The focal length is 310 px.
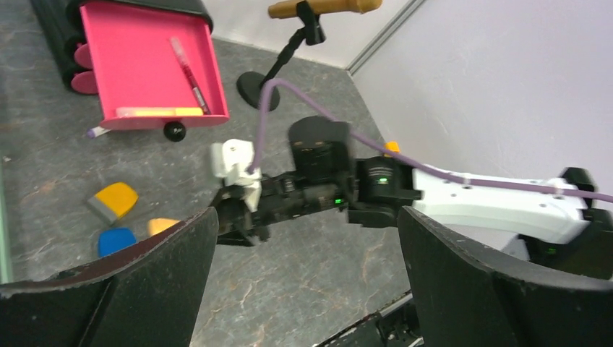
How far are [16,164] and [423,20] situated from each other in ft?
3.25

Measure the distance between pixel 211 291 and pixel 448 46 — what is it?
860 millimetres

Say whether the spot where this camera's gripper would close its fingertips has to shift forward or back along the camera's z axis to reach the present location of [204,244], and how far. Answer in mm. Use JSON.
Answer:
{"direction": "back", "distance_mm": 20}

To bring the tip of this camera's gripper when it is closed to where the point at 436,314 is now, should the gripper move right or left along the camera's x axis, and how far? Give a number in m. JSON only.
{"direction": "right", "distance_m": 0.044}

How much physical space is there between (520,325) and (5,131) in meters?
0.57

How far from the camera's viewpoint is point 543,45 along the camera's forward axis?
0.72 m

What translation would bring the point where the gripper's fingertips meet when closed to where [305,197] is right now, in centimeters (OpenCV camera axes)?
(-0.5, 0.9, 22.0)

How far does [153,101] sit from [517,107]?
2.625ft

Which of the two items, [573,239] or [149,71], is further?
[149,71]

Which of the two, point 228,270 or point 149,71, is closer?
point 149,71

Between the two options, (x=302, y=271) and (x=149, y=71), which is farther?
(x=302, y=271)

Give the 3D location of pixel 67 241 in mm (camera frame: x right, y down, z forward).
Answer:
(-309, 84, 391)

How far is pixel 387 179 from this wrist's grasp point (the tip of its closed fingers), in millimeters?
230

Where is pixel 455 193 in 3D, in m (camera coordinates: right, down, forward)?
(0.162, 0.021, 0.351)

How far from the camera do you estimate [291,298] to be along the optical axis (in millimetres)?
537

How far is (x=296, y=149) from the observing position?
0.33m

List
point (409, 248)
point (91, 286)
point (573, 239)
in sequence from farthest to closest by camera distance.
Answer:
point (573, 239)
point (409, 248)
point (91, 286)

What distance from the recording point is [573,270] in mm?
351

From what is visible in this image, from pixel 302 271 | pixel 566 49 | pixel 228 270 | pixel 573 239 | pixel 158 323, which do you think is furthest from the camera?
pixel 566 49

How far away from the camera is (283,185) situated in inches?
14.56

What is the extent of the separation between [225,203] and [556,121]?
75.5 centimetres

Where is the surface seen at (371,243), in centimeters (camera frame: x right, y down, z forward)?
(13.9, 15.9, 72.3)

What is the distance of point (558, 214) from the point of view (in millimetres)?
328

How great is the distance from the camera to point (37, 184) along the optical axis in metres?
0.40

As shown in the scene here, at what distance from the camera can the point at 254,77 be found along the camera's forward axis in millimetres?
738

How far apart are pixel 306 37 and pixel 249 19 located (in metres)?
0.25

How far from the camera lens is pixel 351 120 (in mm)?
935
